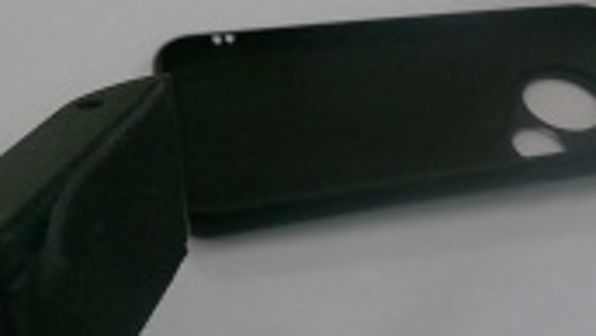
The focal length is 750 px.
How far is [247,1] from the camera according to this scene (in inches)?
11.13

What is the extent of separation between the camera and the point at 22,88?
0.247m

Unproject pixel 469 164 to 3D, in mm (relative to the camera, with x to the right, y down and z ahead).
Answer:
(53, -1, 227)

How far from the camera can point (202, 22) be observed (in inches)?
10.74

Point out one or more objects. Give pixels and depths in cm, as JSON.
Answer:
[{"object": "case", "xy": [407, 109], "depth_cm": 24.2}]

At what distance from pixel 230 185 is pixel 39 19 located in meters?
0.102

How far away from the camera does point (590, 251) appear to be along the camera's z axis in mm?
207

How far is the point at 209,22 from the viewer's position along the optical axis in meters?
0.273

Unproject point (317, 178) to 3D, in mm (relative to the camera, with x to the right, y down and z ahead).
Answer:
(6, 3, 222)

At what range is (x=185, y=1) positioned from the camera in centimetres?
28.1

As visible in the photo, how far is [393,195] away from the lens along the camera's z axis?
0.219 metres

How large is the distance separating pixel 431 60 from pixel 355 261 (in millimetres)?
87

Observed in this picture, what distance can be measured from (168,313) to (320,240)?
43 mm

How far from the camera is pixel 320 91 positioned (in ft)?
0.810

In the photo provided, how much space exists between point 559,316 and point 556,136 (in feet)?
0.224
